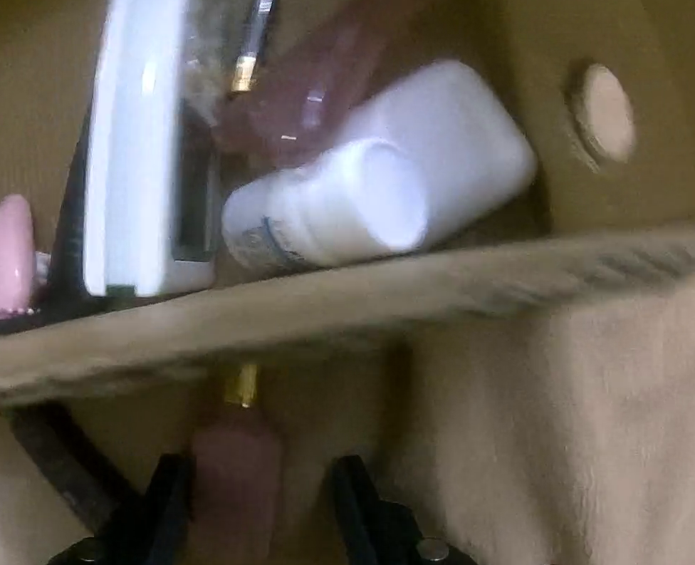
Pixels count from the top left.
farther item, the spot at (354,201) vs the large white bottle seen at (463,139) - the large white bottle seen at (463,139)
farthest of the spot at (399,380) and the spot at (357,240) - the spot at (399,380)
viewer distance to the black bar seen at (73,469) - 102 mm
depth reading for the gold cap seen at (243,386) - 109 mm
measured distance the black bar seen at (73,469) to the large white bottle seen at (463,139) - 141 mm
